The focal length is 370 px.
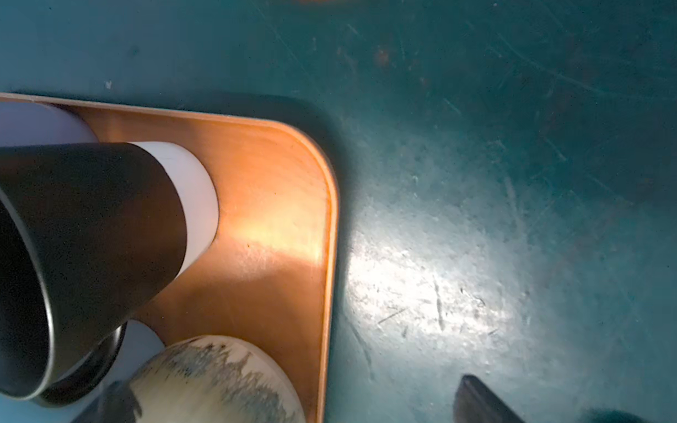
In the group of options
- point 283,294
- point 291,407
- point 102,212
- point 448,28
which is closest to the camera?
point 102,212

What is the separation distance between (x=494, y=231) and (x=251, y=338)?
0.14m

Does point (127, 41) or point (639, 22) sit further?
point (127, 41)

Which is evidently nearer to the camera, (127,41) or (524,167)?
(524,167)

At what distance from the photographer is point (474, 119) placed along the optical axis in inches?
6.07

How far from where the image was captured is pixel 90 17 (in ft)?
0.65

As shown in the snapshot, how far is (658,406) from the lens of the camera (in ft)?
0.53

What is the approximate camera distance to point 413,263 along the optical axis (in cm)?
17.7

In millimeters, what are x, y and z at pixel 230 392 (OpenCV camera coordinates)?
(-47, 72, 158)

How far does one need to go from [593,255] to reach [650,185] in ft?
0.09

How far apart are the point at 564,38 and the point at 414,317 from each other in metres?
0.12

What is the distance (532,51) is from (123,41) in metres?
0.20

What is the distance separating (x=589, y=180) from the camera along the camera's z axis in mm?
149

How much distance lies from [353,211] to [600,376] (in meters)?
0.11

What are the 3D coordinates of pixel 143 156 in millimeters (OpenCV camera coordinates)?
(-90, -24, 159)

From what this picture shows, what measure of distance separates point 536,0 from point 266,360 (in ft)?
0.60

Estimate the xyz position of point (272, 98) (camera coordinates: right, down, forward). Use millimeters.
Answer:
(-33, -52, 176)

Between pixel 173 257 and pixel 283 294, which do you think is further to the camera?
pixel 283 294

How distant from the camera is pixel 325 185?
0.575ft

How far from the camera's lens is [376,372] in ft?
0.65

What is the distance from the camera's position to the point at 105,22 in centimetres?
19.5

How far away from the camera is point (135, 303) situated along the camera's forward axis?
0.471 feet

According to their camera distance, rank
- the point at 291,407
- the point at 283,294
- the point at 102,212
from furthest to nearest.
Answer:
the point at 283,294, the point at 291,407, the point at 102,212
